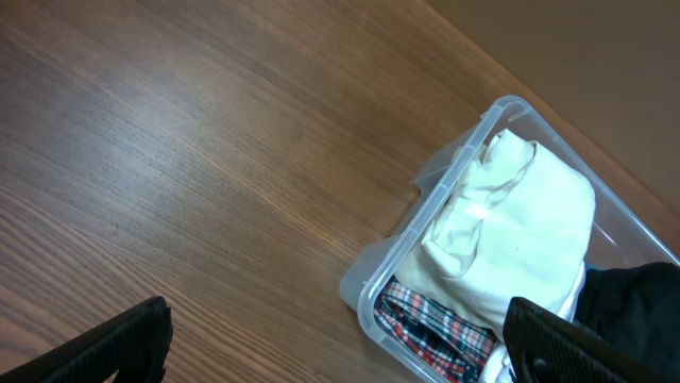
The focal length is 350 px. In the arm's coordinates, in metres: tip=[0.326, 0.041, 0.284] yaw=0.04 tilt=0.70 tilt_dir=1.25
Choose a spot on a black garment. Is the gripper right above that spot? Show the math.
Black garment: at (629, 298)
Where the gripper would land: (261, 272)
Error right in the picture ≈ 0.360 m
Error up in the picture ≈ -0.022 m
Picture right, in the arm's axes = (cos(yaw), sin(yaw)) = (cos(0.04), sin(0.04)) = (0.999, 0.040)
Picture up, in the arm's axes = (-sin(yaw), cos(yaw)) = (-0.040, 0.999)
Move = error right · picture right + error up · picture up = 0.360 · (0.999, 0.040) + (-0.022) · (-0.040, 0.999) = (0.361, -0.008) m
Goal = tip + move = (0.326, 0.041) + (0.361, -0.008) = (0.687, 0.033) m
Distance to move = √(0.361² + (-0.008)²) = 0.361 m
Lined up (within 0.02 m)? 0.361 ≥ 0.02, so no
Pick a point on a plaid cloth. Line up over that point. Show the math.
Plaid cloth: at (452, 344)
Where the gripper would land: (261, 272)
Error right in the picture ≈ 0.188 m
Error up in the picture ≈ -0.070 m
Picture right, in the arm's axes = (cos(yaw), sin(yaw)) = (cos(0.04), sin(0.04)) = (0.999, 0.040)
Picture up, in the arm's axes = (-sin(yaw), cos(yaw)) = (-0.040, 0.999)
Move = error right · picture right + error up · picture up = 0.188 · (0.999, 0.040) + (-0.070) · (-0.040, 0.999) = (0.191, -0.062) m
Goal = tip + move = (0.326, 0.041) + (0.191, -0.062) = (0.517, -0.021) m
Distance to move = √(0.191² + (-0.062)²) = 0.201 m
Already lined up (within 0.02 m)? 0.201 ≥ 0.02, so no
